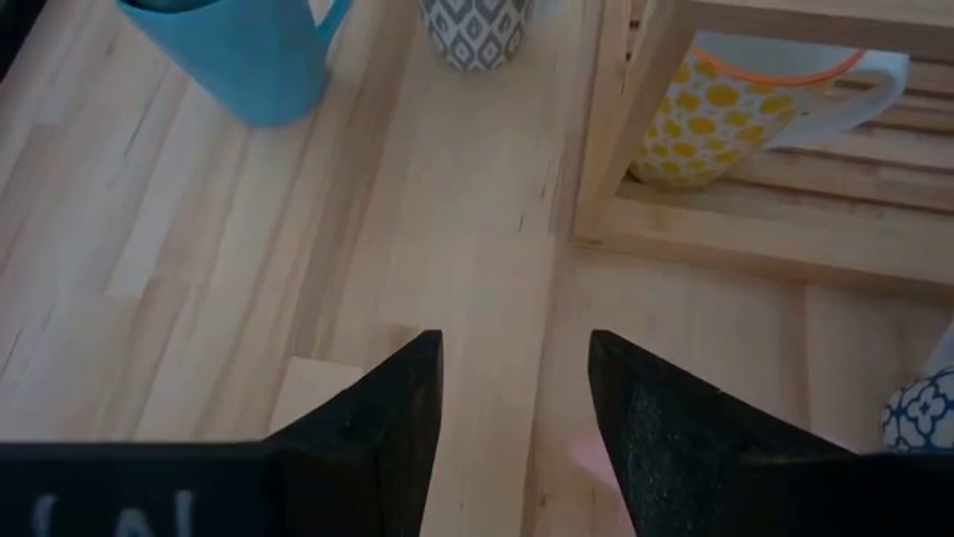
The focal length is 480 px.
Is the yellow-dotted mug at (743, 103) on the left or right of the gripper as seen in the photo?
right

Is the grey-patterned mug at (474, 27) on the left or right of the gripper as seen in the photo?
left

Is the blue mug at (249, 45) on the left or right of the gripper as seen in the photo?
left

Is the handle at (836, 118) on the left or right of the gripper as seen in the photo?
right

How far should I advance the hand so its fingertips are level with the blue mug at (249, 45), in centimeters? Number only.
16.7

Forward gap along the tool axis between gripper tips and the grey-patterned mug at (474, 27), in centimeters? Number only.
21.5

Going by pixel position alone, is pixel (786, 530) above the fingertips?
no

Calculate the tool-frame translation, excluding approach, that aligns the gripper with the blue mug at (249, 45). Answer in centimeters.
12.6 left / 8.1 up

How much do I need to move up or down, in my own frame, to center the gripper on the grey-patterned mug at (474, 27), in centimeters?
9.4 up

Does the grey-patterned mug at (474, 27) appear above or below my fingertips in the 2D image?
above

